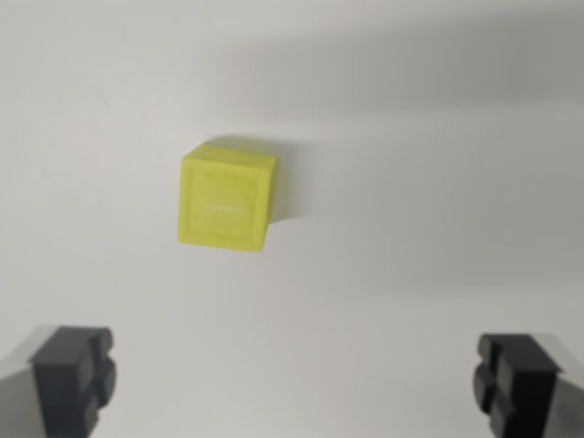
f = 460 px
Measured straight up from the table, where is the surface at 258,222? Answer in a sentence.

The surface at 258,222 is 5.2 centimeters above the table.

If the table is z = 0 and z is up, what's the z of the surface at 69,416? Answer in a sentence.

Relative to the table, the height of the surface at 69,416 is 25.3 centimeters.

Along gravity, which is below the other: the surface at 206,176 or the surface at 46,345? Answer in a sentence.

The one that's lower is the surface at 206,176.

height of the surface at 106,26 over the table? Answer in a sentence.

Relative to the table, the height of the surface at 106,26 is 0.0 centimeters.

